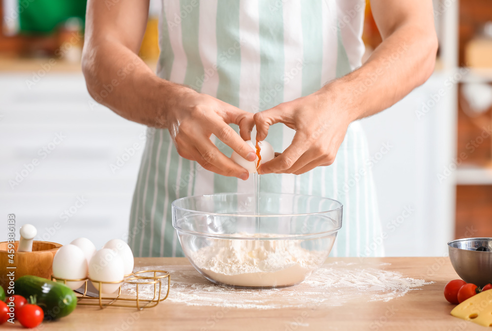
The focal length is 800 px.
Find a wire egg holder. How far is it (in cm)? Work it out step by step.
Location: (127, 280)
Opposite edges: (52, 280), (169, 286)
Size in pixels = √((169 − 52)² + (286 − 280)²) = 117 px
Real size ≈ 14.3 cm
Depth = focal length × real size / size in pixels = 800 × 14.3 / 117 = 97.8 cm
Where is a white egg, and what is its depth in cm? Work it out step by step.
Location: (263, 153)
Opposite edges: (236, 163), (273, 148)
Size in pixels = √((273 − 236)² + (163 − 148)²) = 40 px
Real size ≈ 5.3 cm
Depth = focal length × real size / size in pixels = 800 × 5.3 / 40 = 106.0 cm
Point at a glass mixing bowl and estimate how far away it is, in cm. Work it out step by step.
Location: (256, 236)
Opposite edges: (178, 236), (336, 236)
Size in pixels = 336 − 178 = 158 px
Real size ≈ 20.7 cm
Depth = focal length × real size / size in pixels = 800 × 20.7 / 158 = 104.8 cm
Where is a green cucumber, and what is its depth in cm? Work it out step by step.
Location: (47, 295)
Opposite edges: (15, 280), (74, 309)
Size in pixels = √((74 − 15)² + (309 − 280)²) = 66 px
Real size ≈ 7.4 cm
Depth = focal length × real size / size in pixels = 800 × 7.4 / 66 = 89.7 cm
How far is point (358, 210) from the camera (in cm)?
133.6
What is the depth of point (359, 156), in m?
1.362
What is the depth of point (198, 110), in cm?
105.7
